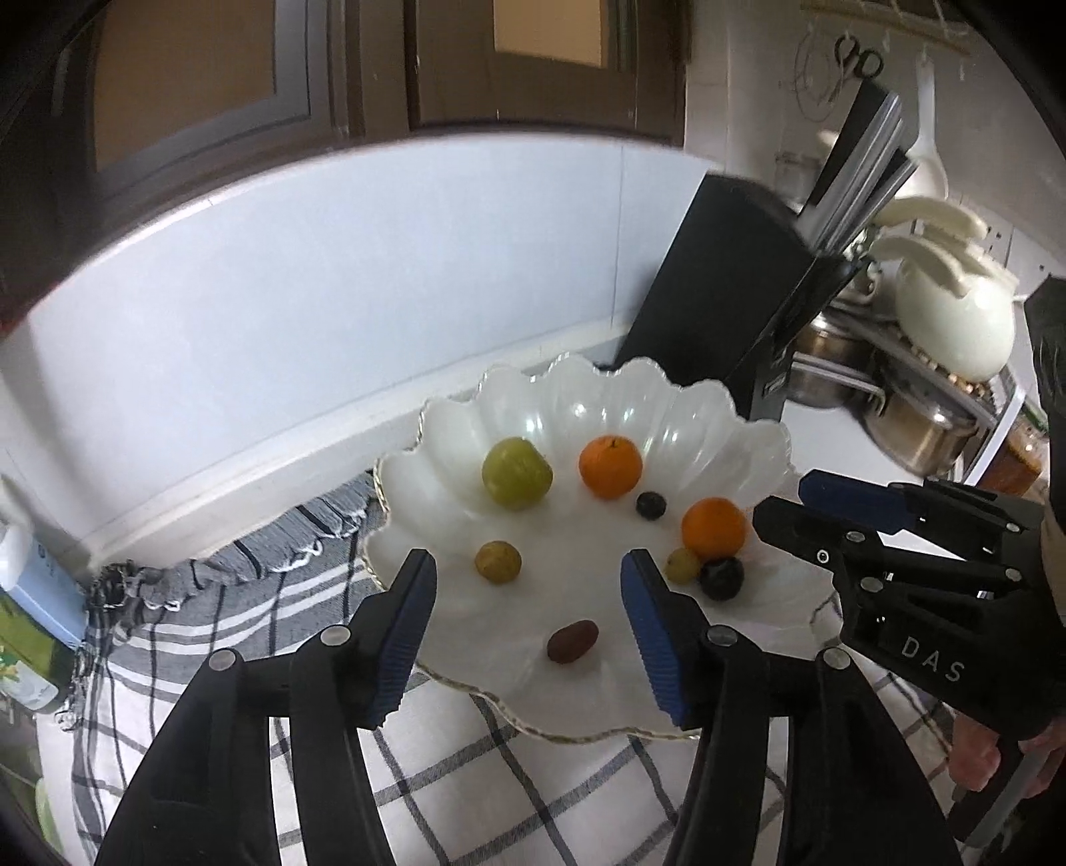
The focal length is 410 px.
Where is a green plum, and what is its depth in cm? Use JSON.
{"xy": [517, 473], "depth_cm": 27.0}
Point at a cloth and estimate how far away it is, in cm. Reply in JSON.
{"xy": [507, 786], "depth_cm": 16.0}
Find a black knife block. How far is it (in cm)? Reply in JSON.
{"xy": [719, 298], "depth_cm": 27.5}
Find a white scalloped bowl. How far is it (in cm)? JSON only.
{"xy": [745, 433], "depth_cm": 27.9}
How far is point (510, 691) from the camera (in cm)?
16.1
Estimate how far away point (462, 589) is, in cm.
23.4
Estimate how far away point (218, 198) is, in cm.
16.0
